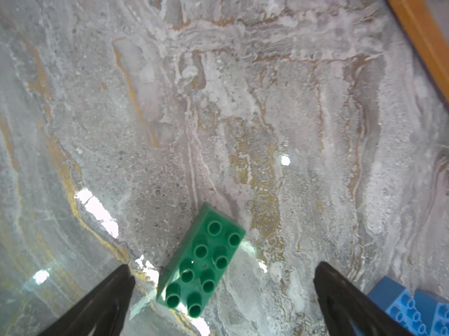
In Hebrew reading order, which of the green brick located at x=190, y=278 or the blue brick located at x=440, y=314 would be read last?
The green brick.

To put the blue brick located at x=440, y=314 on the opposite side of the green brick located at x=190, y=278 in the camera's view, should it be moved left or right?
Left.

